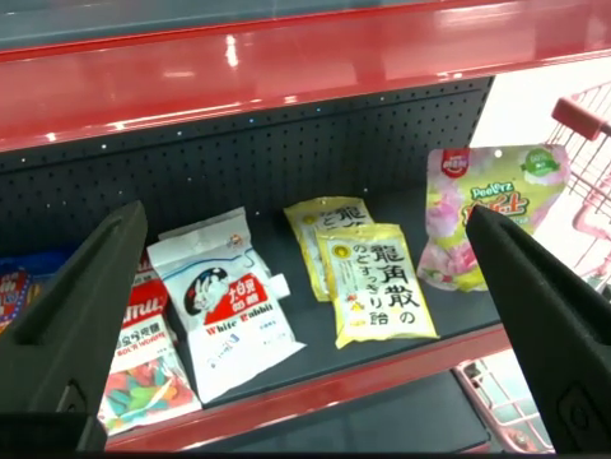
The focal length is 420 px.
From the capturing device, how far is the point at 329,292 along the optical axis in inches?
22.71

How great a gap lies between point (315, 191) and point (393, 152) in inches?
5.71

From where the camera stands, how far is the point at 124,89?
18.1cm

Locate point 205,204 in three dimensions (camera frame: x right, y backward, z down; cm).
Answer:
(-15.6, -63.6, -3.8)

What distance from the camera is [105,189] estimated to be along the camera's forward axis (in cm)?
55.8

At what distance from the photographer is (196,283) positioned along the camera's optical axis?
20.88 inches

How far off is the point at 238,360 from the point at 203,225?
21.4cm

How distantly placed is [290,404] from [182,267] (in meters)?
0.223

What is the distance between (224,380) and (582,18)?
457 mm

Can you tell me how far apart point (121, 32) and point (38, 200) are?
0.453 metres

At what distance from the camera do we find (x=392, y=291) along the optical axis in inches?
22.43

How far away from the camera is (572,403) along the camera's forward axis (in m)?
0.088

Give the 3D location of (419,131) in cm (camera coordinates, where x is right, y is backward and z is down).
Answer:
(18.2, -68.9, -15.7)

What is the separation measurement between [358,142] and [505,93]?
0.851 feet

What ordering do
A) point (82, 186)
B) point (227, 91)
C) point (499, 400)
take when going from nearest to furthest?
point (227, 91)
point (82, 186)
point (499, 400)

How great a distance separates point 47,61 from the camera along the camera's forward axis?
169 millimetres

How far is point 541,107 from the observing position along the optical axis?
0.747 metres

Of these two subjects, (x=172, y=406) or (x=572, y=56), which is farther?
(x=172, y=406)

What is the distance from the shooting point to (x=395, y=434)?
84.0 cm

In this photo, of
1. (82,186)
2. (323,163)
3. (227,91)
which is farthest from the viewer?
(323,163)

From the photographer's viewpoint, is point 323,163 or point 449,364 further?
point 323,163

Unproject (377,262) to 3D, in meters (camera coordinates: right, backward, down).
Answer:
(0.100, -0.600, 0.047)
